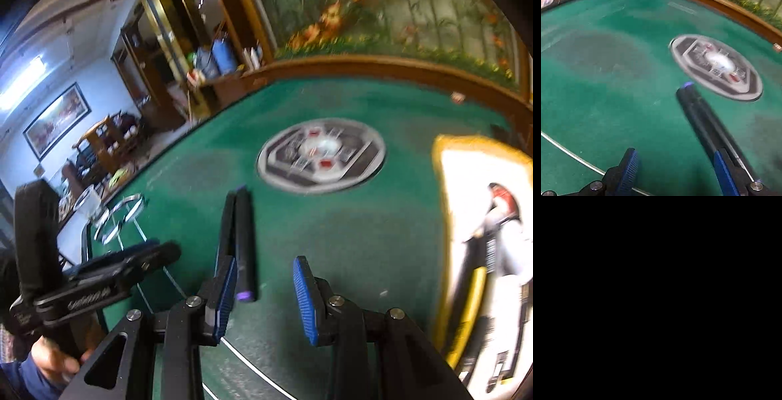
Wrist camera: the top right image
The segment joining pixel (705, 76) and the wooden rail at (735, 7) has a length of 112.0 centimeters.
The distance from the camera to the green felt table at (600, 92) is 18.6 centimeters.
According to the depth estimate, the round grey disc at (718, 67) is 29.4 centimeters from the camera.
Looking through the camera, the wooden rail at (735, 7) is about 106.3 centimeters away.
